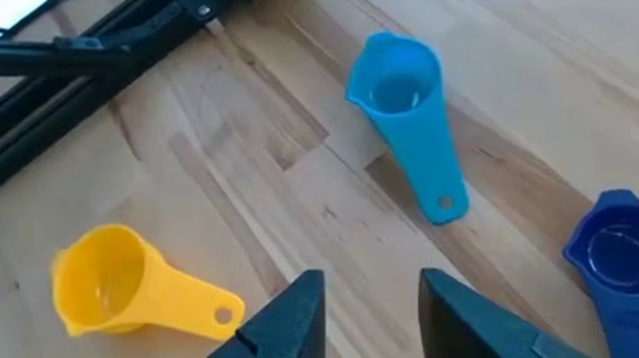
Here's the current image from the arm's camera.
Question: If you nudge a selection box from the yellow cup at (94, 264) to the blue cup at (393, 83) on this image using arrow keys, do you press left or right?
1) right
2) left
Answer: 1)

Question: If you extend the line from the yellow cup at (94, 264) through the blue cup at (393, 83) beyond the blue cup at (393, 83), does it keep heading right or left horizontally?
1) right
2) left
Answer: 1)

